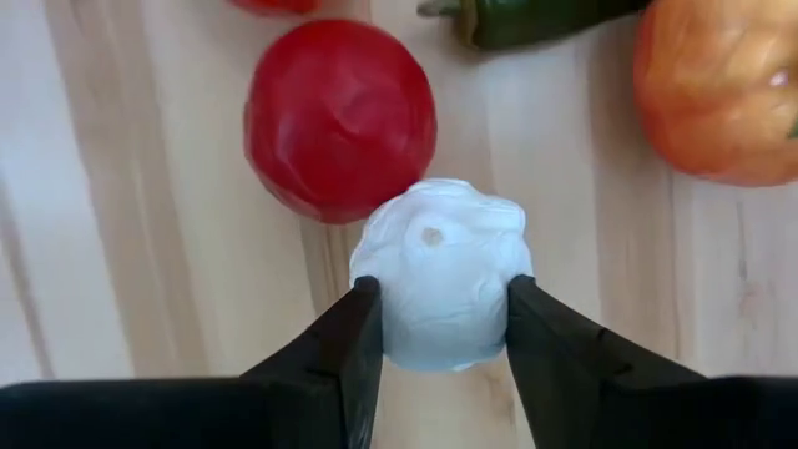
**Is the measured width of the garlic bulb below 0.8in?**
no

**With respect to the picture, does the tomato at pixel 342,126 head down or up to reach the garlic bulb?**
down

